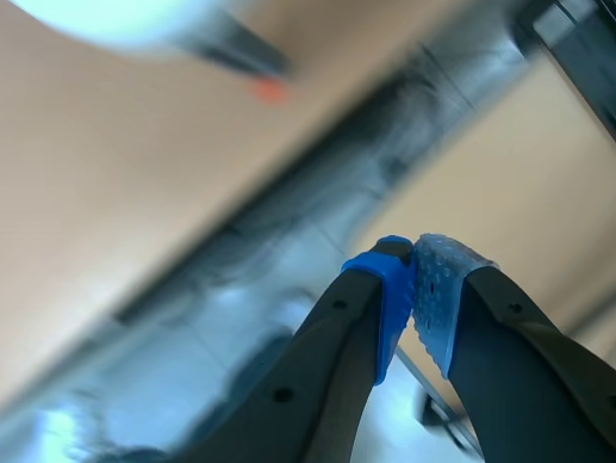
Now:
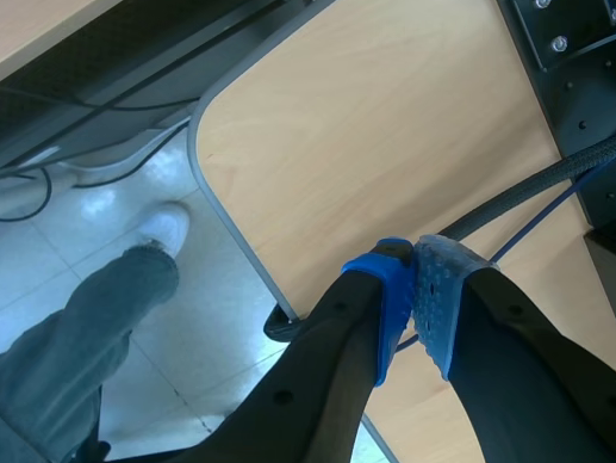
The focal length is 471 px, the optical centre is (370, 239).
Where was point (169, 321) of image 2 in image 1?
hidden
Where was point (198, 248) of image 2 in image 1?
hidden
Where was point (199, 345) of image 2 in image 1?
hidden
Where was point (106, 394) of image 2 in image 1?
out of view
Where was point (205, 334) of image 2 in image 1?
hidden
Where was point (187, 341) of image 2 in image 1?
hidden
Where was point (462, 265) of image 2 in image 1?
on the gripper
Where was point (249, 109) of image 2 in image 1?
hidden
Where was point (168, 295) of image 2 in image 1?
hidden
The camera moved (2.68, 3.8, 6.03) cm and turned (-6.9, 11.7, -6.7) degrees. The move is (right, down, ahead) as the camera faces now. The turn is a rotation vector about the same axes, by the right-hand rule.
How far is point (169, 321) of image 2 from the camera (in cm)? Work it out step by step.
Match in image 1: hidden, so can't triangulate
Estimated depth: about 110.2 cm
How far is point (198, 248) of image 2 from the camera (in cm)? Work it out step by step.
Match in image 1: hidden, so can't triangulate
Estimated depth: about 105.2 cm
